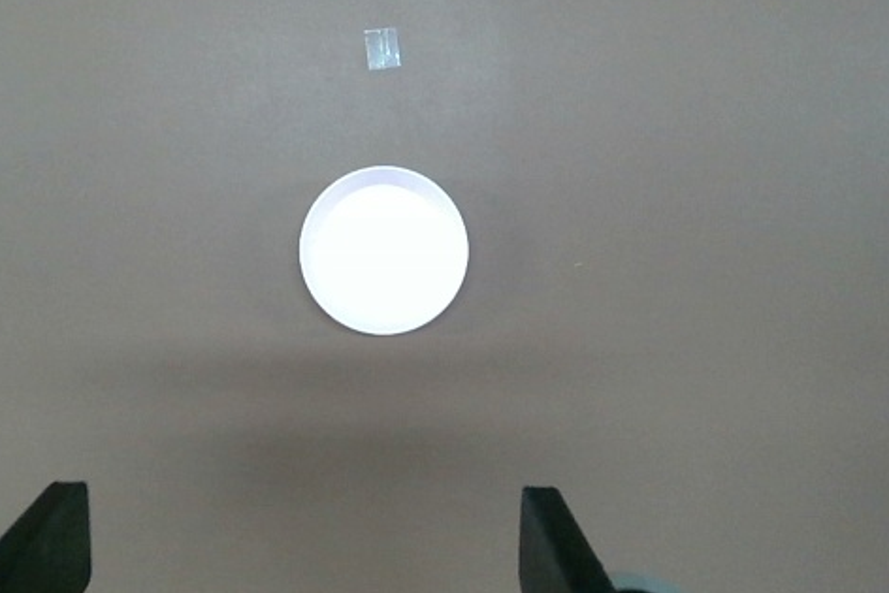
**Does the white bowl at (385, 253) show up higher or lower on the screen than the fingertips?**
Higher.

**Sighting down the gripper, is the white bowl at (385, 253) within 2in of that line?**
Yes.

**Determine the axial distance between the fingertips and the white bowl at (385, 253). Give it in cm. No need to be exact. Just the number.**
39

